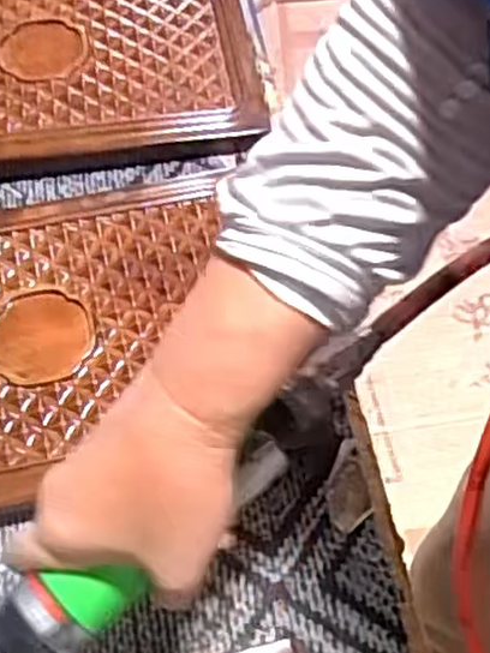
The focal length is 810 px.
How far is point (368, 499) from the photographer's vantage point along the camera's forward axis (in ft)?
1.510

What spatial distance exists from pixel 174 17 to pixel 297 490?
39.7cm

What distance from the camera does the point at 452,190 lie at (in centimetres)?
31.3

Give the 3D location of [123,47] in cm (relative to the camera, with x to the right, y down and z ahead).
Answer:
(-9.5, -21.2, 63.5)

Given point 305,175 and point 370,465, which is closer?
point 305,175

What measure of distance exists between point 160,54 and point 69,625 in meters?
0.448

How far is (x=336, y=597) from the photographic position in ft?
1.408

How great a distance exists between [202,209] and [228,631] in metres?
0.275

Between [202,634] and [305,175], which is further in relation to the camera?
[202,634]

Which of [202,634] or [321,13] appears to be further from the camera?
[321,13]

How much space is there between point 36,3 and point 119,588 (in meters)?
0.502

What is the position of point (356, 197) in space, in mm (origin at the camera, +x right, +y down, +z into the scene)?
(39, -46, 304)

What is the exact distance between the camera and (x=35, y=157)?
1.886 ft

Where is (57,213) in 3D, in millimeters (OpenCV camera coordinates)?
(-126, -75, 538)

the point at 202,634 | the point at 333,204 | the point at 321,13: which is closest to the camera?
the point at 333,204

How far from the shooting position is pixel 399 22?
29.8 cm

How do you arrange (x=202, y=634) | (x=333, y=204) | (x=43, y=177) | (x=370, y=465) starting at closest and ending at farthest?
(x=333, y=204), (x=202, y=634), (x=370, y=465), (x=43, y=177)

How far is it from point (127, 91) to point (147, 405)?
14.33 inches

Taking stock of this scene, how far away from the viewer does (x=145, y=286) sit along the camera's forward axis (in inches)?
20.15

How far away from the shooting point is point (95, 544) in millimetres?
323

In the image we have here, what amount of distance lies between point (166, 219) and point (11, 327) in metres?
0.128

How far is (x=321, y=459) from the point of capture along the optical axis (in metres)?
0.476

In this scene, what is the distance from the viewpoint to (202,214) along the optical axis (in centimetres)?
54.7
